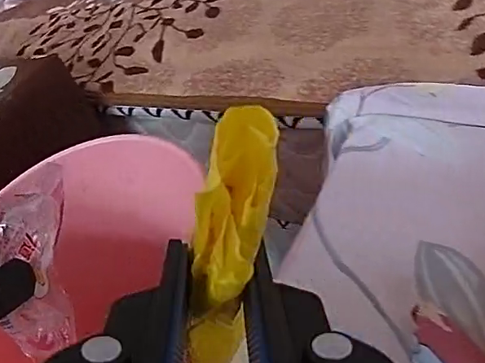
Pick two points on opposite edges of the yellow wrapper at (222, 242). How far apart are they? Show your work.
Physical span: about 1.3 cm
Edges: (194, 237), (257, 250)
Apparent span = sqrt((257 - 194)^2 + (250 - 237)^2) = 64 px
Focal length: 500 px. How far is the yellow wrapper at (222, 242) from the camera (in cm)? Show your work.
Depth = focal length * physical span / apparent span = 500 * 1.3 / 64 = 10.2 cm
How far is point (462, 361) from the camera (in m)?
0.177
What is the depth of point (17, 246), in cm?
20.2
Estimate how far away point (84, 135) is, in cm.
52.6
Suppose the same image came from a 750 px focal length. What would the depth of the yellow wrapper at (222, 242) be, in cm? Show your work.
Depth = focal length * physical span / apparent span = 750 * 1.3 / 64 = 15.2 cm
